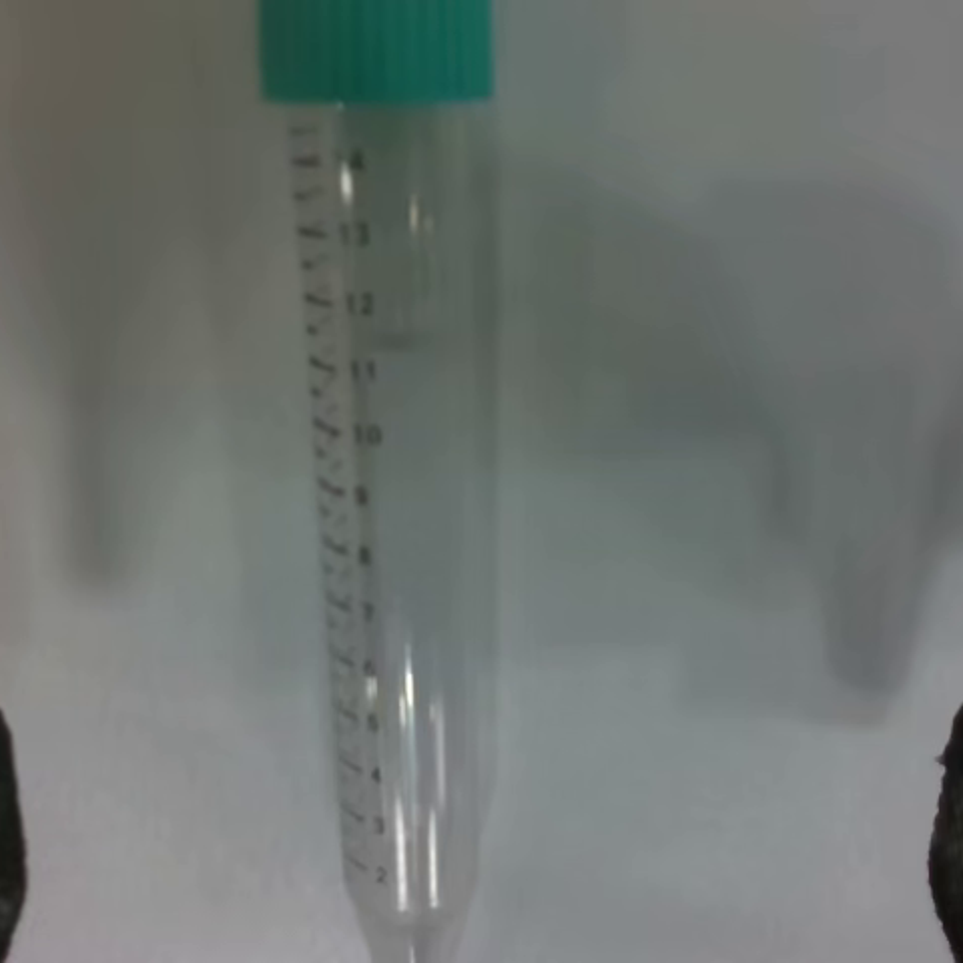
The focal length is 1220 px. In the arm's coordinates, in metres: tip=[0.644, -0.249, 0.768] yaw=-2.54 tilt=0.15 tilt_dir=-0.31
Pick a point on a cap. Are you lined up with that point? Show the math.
Cap: pixel (330, 51)
Where the gripper would land: (473, 685)
Gap right in the picture ≈ -0.013 m
Gap up in the picture ≈ 0.069 m
Picture right, in the arm's axes = (cos(yaw), sin(yaw)) = (cos(-2.54), sin(-2.54)) = (-0.824, -0.566)
Picture up, in the arm's axes = (-sin(yaw), cos(yaw)) = (0.566, -0.824)
Move = gap right × picture right + gap up × picture up = -0.013 × (-0.824, -0.566) + 0.069 × (0.566, -0.824) = (0.050, -0.049) m
New position = tip + move = (0.644, -0.249) + (0.050, -0.049) = (0.694, -0.298) m
Length of the move = √(0.050² + (-0.049)²) = 0.070 m
Lined up (within 0.02 m)? 0.070 ≥ 0.02, so no
